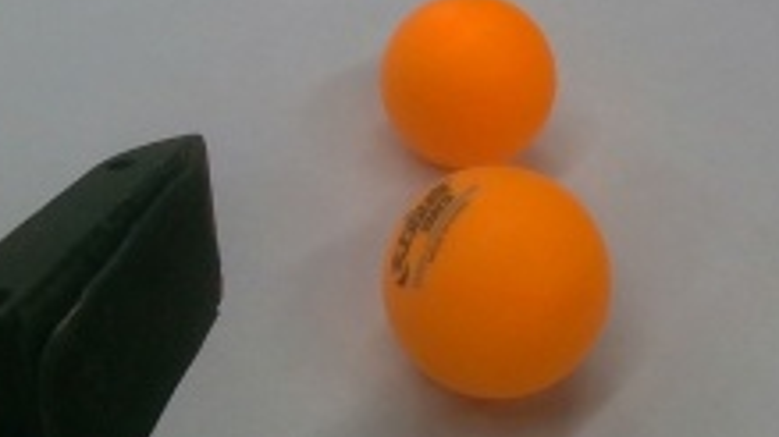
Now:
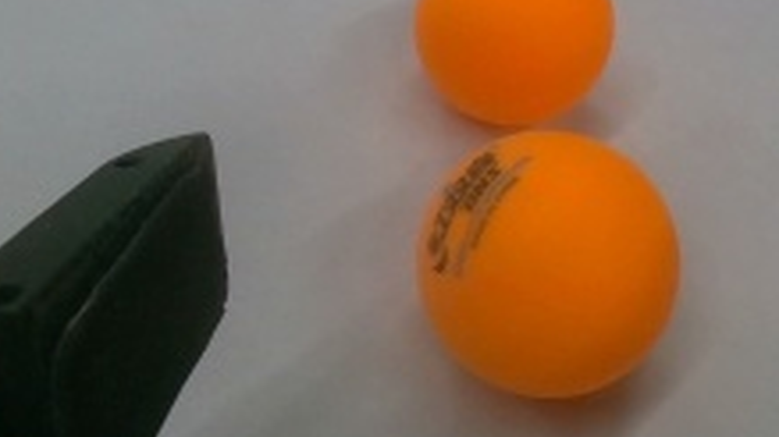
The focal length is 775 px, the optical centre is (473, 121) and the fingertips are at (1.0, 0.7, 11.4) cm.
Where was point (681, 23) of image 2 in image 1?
[621, 78]
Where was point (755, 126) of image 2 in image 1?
[688, 167]
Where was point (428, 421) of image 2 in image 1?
[389, 425]
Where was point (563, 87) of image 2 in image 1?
[513, 132]
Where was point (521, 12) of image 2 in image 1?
[473, 66]
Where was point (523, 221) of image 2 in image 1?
[474, 238]
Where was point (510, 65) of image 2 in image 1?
[464, 113]
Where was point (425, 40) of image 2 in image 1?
[389, 94]
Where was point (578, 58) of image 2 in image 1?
[525, 107]
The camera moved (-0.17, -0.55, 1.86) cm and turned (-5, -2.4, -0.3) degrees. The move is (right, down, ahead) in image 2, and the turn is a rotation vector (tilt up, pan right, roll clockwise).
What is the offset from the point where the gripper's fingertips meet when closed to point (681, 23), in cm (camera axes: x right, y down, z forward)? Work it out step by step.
Same point in image 1: (621, 78)
Lens distortion: small
Corrected for the turn = (621, 78) rotated by (5, 2.4, 0.3) degrees = (657, 10)
Disparity in x = 657 - 681 = -24 px
Pixels from centre = 657 - 473 = 184 px
Depth = (focal length * move right - pixels from centre * move ahead) / disparity = (775 * (-0.17) - 184 * 1.86) / (-24) = (-131.75 - 342.24) / (-24) = -473.99 / (-24) = 19.7 cm
Right of the camera = (x - centre x) * depth / focal length = (681 - 473) * 19.7 / 775 = 5.3 cm
Down from the camera = (y - centre y) * depth / focal length = (23 - 121) * 19.7 / 775 = -2.5 cm
From the fingertips = (right, down, depth) - fingertips = (5.3, -2.5, 19.7) - (1.0, 0.7, 11.4) = (4.3, -3.2, 8.3) cm
Between the fingers? no
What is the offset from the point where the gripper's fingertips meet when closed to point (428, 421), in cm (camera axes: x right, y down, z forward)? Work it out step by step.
Same point in image 1: (389, 425)
Lens distortion: small
Corrected for the turn = (389, 425) rotated by (5, 2.4, 0.3) degrees = (422, 348)
Disparity in y = 348 - 421 = -73 px
Pixels from centre = 348 - 121 = 227 px
Depth = (focal length * move down - pixels from centre * move ahead) / disparity = (775 * (-0.55) - 227 * 1.86) / (-73) = (-426.25 - 422.22) / (-73) = -848.47 / (-73) = 11.6 cm
Right of the camera = (x - centre x) * depth / focal length = (428 - 473) * 11.6 / 775 = -0.7 cm
Down from the camera = (y - centre y) * depth / focal length = (421 - 121) * 11.6 / 775 = 4.5 cm
From the fingertips = (right, down, depth) - fingertips = (-0.7, 4.5, 11.6) - (1.0, 0.7, 11.4) = (-1.7, 3.8, 0.2) cm
Between the fingers? no
